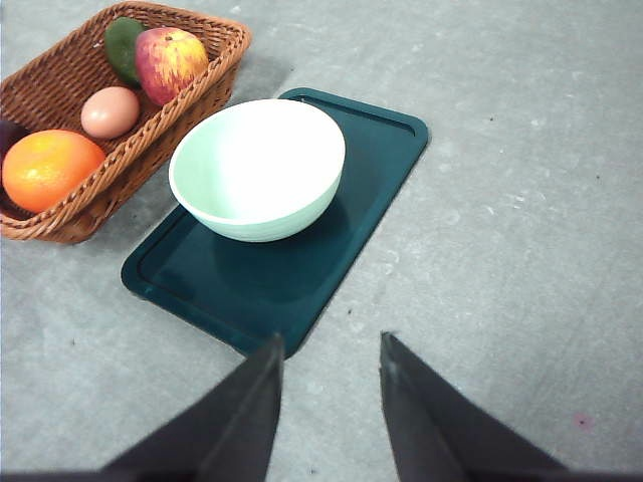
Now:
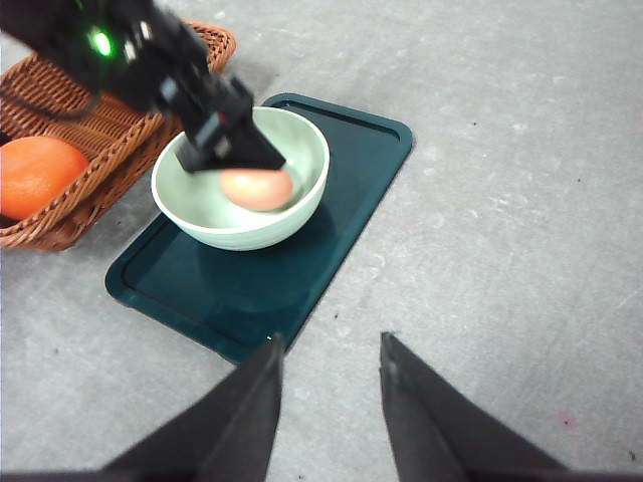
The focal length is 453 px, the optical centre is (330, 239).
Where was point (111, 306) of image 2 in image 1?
[126, 299]
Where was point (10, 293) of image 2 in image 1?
[28, 285]
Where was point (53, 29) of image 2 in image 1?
moved
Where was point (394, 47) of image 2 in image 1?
[410, 42]
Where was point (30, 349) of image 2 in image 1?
[47, 340]
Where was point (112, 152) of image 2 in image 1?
[128, 145]
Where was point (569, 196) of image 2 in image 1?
[587, 193]
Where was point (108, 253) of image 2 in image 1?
[124, 246]
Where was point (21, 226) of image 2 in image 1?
[39, 218]
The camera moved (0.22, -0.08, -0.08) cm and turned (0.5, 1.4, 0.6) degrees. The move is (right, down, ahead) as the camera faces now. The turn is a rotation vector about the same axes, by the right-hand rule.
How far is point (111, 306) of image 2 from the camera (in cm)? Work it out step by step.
In image 1: (126, 299)
Lens distortion: small
Corrected for the turn = (126, 299) rotated by (-0.5, -1.4, -0.6) degrees = (113, 306)
Parallax in x = 113 - 111 = 2 px, too small to triangulate
Estimated depth ~ 35.2 cm
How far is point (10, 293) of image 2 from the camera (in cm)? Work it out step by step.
In image 1: (28, 285)
Lens distortion: small
Corrected for the turn = (28, 285) rotated by (-0.5, -1.4, -0.6) degrees = (12, 293)
Parallax in x = 12 - 10 = 2 px, too small to triangulate
Estimated depth ~ 36.7 cm
